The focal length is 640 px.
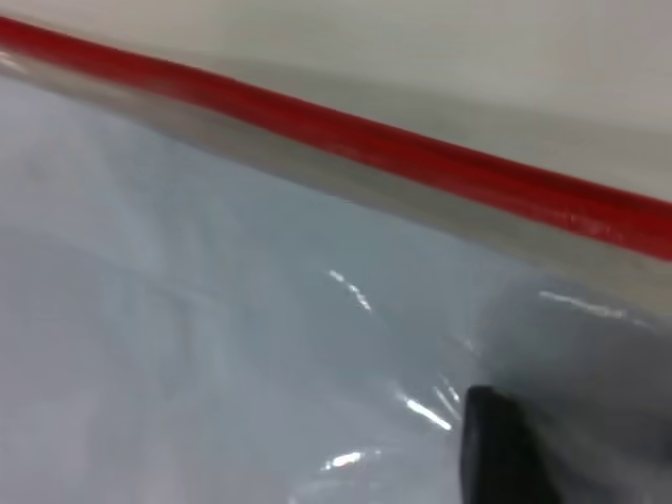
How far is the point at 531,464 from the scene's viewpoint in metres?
0.096

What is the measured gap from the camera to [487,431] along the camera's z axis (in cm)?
10.5

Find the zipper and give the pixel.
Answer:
[368,135]

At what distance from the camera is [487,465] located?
0.095 meters

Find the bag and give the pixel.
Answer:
[209, 315]
